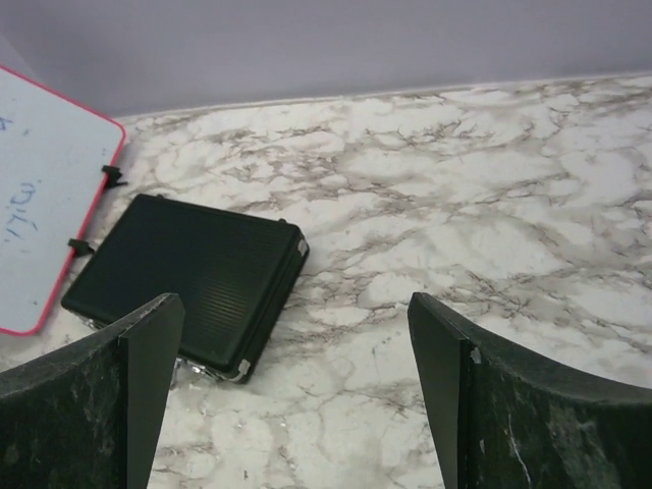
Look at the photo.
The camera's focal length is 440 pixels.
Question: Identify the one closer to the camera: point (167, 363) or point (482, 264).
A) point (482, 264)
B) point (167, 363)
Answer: B) point (167, 363)

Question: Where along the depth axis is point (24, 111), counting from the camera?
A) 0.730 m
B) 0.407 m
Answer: A) 0.730 m

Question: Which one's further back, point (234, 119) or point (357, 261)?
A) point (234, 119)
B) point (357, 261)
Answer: A) point (234, 119)

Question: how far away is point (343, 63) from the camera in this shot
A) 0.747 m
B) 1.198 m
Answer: A) 0.747 m

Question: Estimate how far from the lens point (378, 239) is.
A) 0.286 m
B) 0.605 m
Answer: B) 0.605 m

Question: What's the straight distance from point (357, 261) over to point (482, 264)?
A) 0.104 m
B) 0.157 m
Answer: B) 0.157 m

